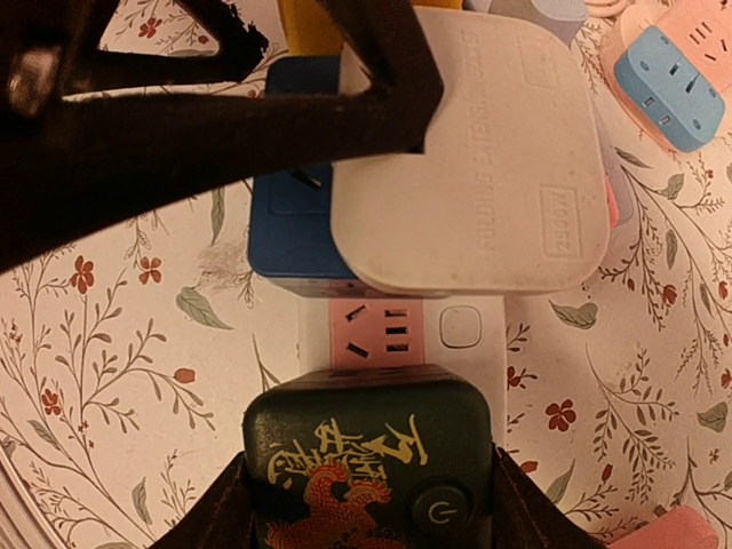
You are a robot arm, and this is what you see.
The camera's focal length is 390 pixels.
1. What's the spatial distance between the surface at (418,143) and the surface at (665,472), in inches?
9.1 inches
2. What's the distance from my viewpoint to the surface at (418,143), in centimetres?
7.1 centimetres
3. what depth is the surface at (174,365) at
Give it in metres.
0.166 metres
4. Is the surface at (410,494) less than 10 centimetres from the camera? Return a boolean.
true
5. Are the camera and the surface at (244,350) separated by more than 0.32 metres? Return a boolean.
false
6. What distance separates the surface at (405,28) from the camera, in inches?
2.1 inches
